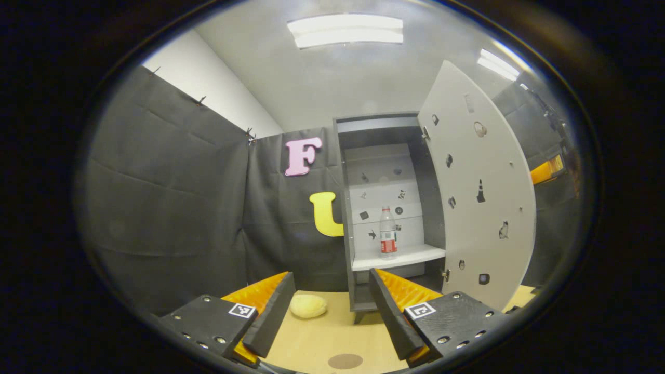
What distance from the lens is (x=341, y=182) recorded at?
0.590m

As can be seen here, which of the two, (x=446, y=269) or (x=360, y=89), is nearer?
(x=446, y=269)

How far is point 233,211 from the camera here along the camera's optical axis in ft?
3.357

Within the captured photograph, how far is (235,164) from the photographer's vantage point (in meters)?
1.132

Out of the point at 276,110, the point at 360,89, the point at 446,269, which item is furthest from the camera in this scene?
the point at 276,110

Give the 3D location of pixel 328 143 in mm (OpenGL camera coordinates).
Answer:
(-29, 398, -1244)

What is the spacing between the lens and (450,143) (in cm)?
42.3

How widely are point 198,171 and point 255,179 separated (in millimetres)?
472

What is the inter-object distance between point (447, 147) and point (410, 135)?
1.096 feet

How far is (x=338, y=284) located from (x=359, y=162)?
89.3cm

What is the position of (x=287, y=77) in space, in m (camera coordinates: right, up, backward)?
(-0.613, 1.725, -1.728)

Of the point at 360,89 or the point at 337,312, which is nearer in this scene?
the point at 337,312

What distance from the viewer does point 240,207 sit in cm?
109.3

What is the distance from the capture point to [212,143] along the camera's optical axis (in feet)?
3.046

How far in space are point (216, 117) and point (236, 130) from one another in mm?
248

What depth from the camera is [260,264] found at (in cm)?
101.2

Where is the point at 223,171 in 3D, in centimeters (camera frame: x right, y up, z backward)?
(-78.6, 14.4, -101.0)

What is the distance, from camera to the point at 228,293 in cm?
71.0

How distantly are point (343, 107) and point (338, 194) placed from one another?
202.4 centimetres

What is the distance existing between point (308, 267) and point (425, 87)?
288.7 cm

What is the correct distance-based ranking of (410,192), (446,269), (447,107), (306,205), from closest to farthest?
(447,107), (446,269), (410,192), (306,205)

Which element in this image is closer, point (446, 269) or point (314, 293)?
point (446, 269)

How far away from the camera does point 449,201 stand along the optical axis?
1.559 ft
